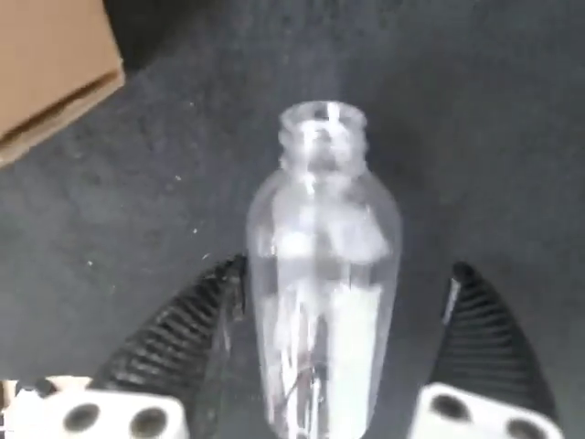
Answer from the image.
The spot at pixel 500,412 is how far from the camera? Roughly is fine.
The camera is 74 mm from the spot at pixel 500,412.
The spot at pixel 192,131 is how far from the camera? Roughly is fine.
The camera is 127 mm from the spot at pixel 192,131.
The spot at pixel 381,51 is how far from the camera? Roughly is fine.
The camera is 107 mm from the spot at pixel 381,51.
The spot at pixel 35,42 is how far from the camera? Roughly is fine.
The camera is 85 mm from the spot at pixel 35,42.
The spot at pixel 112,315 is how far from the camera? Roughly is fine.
The camera is 184 mm from the spot at pixel 112,315.
